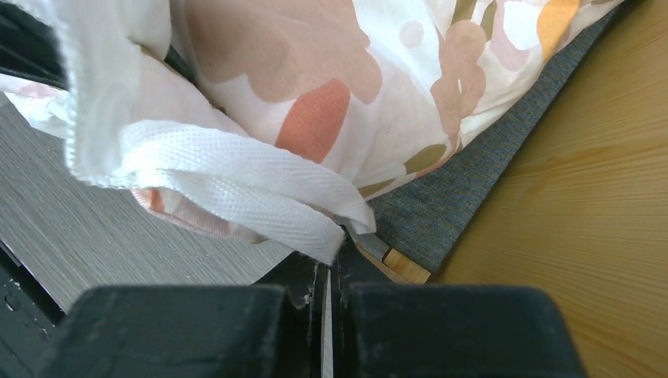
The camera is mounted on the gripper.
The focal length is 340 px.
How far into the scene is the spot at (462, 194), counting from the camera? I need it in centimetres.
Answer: 22.8 cm
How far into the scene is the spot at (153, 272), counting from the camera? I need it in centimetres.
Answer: 30.1 cm
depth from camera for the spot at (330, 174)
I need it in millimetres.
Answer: 87 mm
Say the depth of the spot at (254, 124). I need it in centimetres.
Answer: 8.9 cm
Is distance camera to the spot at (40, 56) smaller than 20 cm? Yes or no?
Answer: Yes
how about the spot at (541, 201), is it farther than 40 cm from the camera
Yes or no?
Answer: No
